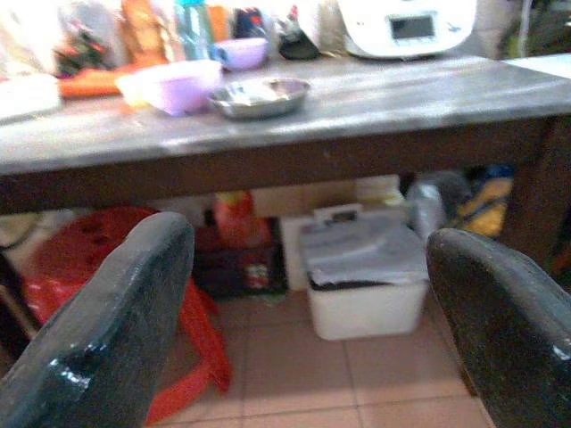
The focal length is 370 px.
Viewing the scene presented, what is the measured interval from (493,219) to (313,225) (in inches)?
18.51

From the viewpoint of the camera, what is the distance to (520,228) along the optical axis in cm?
60.3

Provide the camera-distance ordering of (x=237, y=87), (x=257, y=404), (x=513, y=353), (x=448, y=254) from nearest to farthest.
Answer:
(x=513, y=353) → (x=448, y=254) → (x=237, y=87) → (x=257, y=404)

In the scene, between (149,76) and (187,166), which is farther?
(149,76)

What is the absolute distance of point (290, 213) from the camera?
1.100 metres

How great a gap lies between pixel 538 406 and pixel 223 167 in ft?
1.603

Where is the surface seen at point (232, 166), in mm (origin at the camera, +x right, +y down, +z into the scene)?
(-81, -68, 520)

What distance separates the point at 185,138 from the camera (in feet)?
1.560

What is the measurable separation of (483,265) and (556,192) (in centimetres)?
61.0

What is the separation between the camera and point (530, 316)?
2.50 inches

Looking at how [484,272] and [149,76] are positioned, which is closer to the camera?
[484,272]

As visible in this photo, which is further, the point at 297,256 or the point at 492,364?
the point at 297,256

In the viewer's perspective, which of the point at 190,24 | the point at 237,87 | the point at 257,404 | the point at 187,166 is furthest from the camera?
the point at 257,404

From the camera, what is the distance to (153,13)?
0.928 metres

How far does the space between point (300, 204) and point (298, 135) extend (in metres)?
0.622

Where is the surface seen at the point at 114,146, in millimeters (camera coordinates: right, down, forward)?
(-230, -89, 477)

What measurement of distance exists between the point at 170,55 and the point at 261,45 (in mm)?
260

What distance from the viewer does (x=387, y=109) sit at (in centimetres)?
50.1

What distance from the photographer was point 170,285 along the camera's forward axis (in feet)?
0.271

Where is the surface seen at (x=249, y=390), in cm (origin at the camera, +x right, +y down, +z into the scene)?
(-10.3, 45.8, 93.6)

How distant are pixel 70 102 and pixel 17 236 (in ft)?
1.140

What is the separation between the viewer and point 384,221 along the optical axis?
106.2cm

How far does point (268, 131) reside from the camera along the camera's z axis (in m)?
0.465
